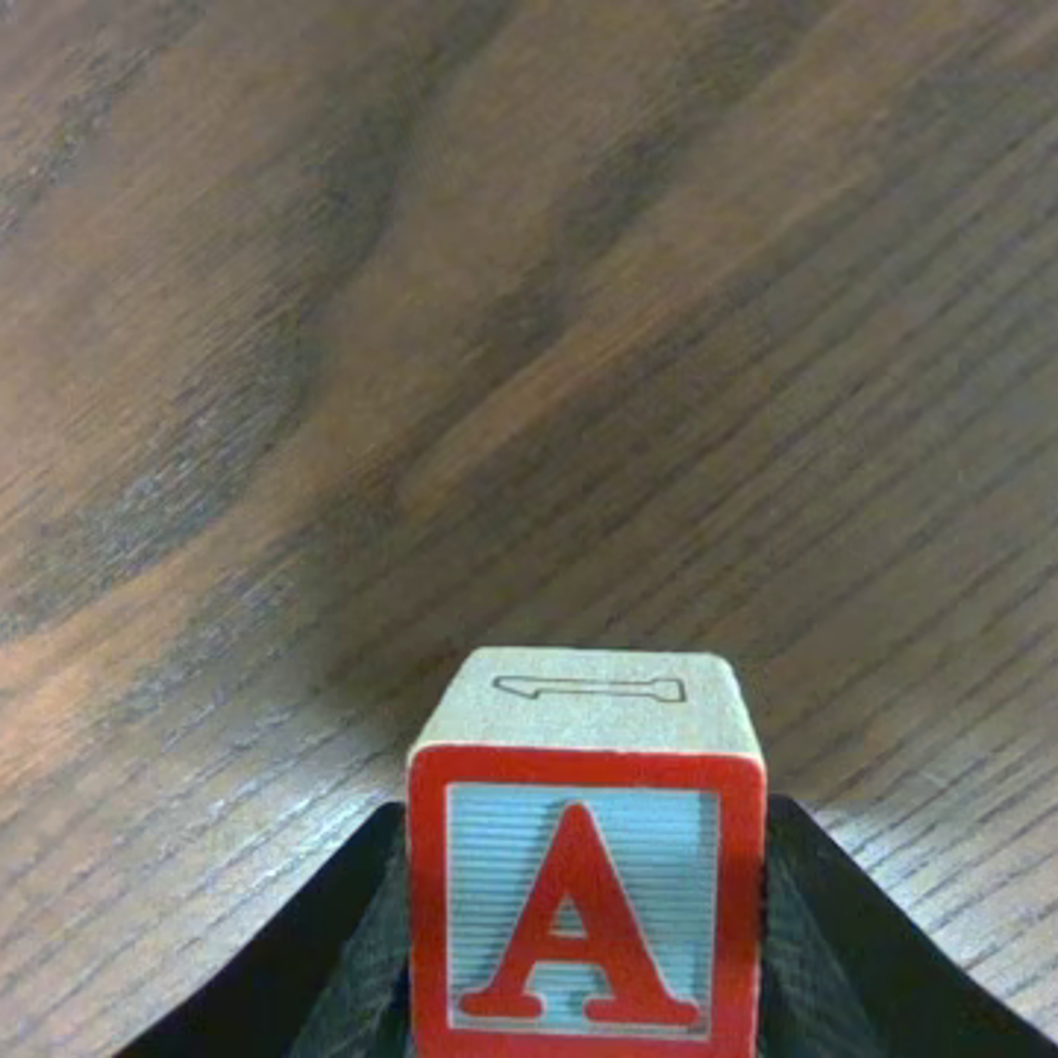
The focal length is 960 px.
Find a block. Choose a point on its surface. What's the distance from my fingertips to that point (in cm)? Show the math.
Where the fingertips would meet: at (571, 874), depth ~ 9.5 cm
Block: at (586, 768), depth ~ 7.7 cm
Ahead = object depth - fingertip depth = 7.7 - 9.5 = -1.8 cm
Right of the fingertips ~ 0.1 cm
Down from the fingertips ~ -1.5 cm
Straight-line distance = sqrt(ahead**2 + right**2 + down**2) = sqrt((-1.8)**2 + 0.1**2 + (-1.5)**2) = 2.3 cm
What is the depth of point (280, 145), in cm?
10.3
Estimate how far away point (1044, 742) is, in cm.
10.6
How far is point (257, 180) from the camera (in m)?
0.103
